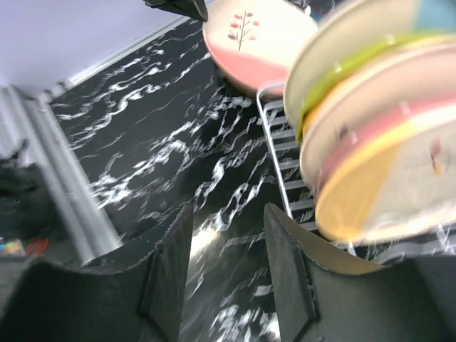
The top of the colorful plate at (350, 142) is 8 inches above the work surface.
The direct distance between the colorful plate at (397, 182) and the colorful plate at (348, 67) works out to 5 inches.
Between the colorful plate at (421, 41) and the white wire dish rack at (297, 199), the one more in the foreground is the colorful plate.
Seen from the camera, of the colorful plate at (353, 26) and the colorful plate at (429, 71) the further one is the colorful plate at (353, 26).
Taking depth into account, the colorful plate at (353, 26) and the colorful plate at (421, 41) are 3 inches apart.
